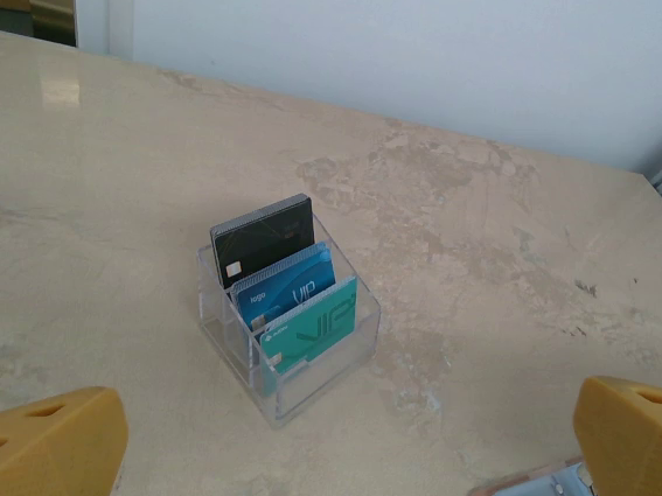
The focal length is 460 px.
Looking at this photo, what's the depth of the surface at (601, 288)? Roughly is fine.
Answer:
Approximately 54 centimetres
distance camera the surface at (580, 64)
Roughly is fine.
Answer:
Approximately 67 centimetres
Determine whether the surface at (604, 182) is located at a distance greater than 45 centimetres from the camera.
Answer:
Yes
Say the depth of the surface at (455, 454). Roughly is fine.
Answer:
Approximately 34 centimetres
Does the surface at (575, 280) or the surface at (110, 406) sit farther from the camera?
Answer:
The surface at (575, 280)
